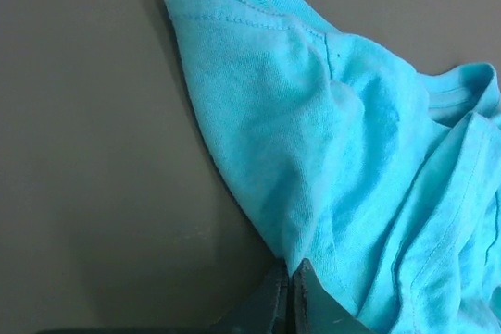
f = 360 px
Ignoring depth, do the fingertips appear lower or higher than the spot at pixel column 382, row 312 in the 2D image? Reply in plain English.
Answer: In the 2D image, the fingertips appear higher than the spot at pixel column 382, row 312.
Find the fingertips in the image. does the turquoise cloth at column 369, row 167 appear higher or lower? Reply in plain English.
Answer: In the image, the turquoise cloth at column 369, row 167 appears higher than the fingertips.
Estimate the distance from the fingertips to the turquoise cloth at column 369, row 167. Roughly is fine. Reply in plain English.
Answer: About 6 centimetres.
